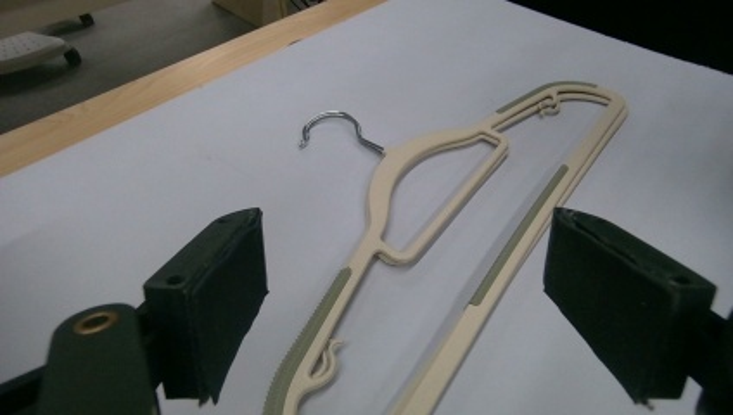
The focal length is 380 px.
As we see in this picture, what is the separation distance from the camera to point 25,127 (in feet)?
1.187

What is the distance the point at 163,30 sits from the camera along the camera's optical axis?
1694 mm

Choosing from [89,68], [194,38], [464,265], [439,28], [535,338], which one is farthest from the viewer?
[194,38]

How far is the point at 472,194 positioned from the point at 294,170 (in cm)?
14.1

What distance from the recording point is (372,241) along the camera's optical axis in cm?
25.2

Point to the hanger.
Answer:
[519,234]

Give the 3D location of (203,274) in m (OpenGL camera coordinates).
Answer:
(-0.030, -0.012, -0.068)

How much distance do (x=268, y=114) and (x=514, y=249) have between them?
0.240 metres

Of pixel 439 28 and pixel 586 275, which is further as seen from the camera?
pixel 439 28

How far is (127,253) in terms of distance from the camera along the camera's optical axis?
25.1 cm

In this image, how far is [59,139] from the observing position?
0.352 meters

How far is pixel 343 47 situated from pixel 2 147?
34.1 centimetres

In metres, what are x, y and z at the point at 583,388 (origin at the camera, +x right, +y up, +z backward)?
(0.116, -0.097, -0.199)

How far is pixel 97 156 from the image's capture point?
1.016ft

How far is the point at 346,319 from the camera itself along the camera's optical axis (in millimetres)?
224

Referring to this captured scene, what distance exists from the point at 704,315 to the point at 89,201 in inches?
13.50

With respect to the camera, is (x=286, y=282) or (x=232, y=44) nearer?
(x=286, y=282)

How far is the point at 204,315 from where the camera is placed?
6.8 centimetres
